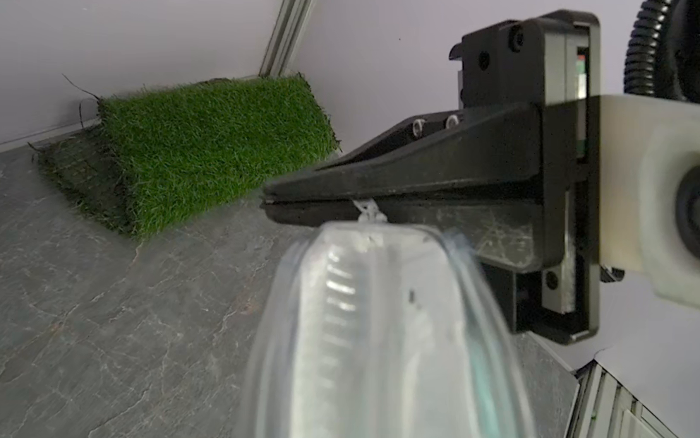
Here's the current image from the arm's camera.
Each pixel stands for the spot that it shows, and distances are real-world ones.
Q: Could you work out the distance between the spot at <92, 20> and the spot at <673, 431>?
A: 96.7 cm
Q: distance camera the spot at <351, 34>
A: 77.4 cm
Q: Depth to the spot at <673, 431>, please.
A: 72.2 cm
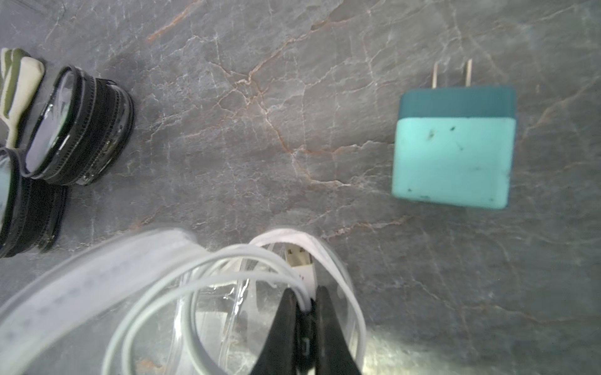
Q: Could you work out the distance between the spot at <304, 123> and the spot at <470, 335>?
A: 13.3 cm
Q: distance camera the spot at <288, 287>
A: 9.0 cm
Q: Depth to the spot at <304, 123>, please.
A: 13.7 cm
